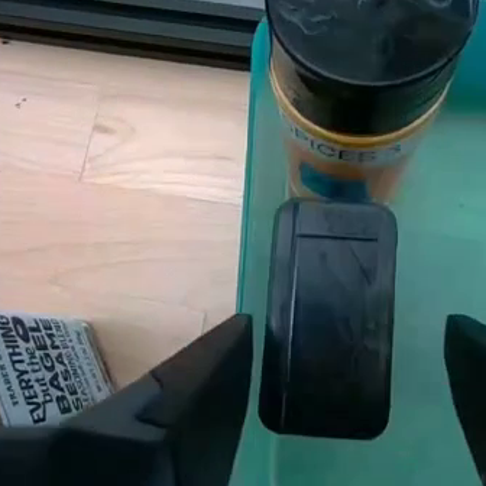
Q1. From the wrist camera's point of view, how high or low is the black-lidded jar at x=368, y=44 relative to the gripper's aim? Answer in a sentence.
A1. In the tool frame, the black-lidded jar at x=368, y=44's up/down displacement from the approach line is 6.2 cm up.

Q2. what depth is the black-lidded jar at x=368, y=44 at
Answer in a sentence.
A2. The black-lidded jar at x=368, y=44 is at a depth of 9.3 cm.

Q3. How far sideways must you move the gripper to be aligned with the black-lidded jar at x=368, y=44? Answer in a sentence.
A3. For the fingers to line up with the black-lidded jar at x=368, y=44, the hand should shift 0.2 cm to the right.

